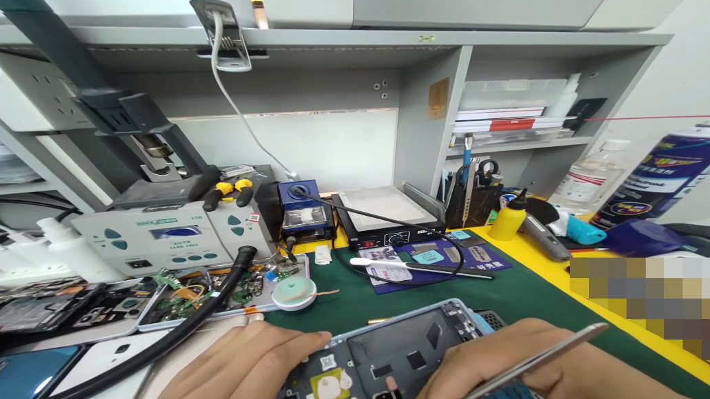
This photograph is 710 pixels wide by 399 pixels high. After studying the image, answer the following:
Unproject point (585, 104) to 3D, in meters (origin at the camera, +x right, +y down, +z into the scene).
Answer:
(0.416, -0.225, 0.425)

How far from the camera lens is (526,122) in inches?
14.38

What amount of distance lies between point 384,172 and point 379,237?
29.0cm

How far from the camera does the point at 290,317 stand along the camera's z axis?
0.744 ft

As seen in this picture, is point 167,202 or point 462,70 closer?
point 167,202

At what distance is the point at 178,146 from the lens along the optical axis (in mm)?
279

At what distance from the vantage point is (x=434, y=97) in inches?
14.17

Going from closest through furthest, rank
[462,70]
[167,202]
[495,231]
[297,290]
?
1. [297,290]
2. [167,202]
3. [462,70]
4. [495,231]

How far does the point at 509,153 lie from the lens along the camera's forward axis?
56.4 cm

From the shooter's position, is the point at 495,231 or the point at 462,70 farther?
the point at 495,231

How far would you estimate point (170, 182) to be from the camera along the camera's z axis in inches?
11.39

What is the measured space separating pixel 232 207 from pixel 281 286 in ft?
0.45

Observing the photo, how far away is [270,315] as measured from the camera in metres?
0.23

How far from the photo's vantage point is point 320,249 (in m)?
0.34

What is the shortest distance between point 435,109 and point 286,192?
0.30 m

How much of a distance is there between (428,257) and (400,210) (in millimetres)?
110

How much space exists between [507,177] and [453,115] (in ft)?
1.20

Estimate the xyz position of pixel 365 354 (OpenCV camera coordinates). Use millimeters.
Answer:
(8, 146, 141)

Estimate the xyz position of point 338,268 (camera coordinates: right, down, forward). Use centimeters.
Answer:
(-2.4, 13.3, 30.3)

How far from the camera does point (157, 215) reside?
25.1cm

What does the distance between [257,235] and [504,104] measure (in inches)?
17.66

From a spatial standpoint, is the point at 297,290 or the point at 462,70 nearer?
the point at 297,290

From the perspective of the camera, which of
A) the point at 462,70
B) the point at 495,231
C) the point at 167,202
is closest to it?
the point at 167,202
